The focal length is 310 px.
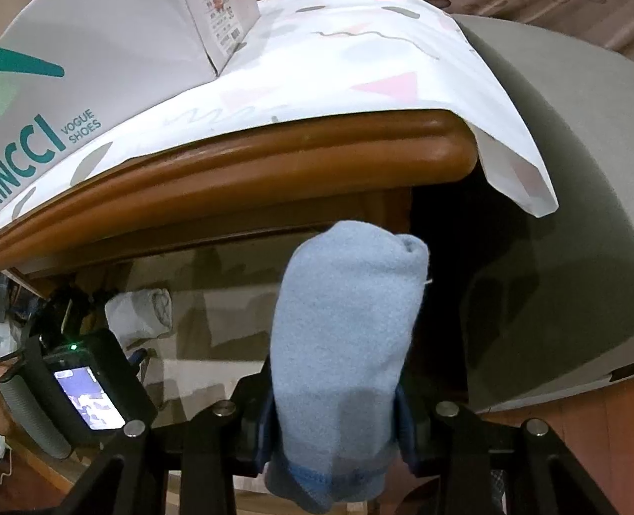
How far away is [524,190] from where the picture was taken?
11.1cm

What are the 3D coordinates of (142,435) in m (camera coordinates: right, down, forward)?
(-0.045, 0.044, 0.059)

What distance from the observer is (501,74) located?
175 mm

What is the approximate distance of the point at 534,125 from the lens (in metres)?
0.15

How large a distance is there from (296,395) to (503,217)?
0.23 meters

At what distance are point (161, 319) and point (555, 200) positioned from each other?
1.199 ft

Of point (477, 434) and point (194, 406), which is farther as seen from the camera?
point (194, 406)

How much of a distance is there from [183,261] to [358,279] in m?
0.34

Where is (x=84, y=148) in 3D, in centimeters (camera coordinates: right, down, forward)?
(-14.8, -6.9, 14.4)

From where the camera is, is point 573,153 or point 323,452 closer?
point 323,452

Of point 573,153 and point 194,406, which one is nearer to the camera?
point 573,153

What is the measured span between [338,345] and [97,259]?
8.55 inches

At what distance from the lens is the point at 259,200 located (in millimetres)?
109

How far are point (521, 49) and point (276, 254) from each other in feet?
1.09

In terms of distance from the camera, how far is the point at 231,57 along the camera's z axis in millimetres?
159

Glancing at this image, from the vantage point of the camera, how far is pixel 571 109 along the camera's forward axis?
124 millimetres

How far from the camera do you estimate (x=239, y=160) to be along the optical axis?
10.2 cm

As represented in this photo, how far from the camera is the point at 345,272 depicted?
0.09 m

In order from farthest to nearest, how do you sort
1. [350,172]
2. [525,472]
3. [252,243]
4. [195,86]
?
1. [252,243]
2. [195,86]
3. [350,172]
4. [525,472]

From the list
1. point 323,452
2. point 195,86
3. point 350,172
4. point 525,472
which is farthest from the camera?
point 195,86

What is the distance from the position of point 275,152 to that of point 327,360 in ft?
0.22

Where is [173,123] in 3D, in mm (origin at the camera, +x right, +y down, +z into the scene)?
(-63, -59, 115)

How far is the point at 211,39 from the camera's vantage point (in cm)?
13.2
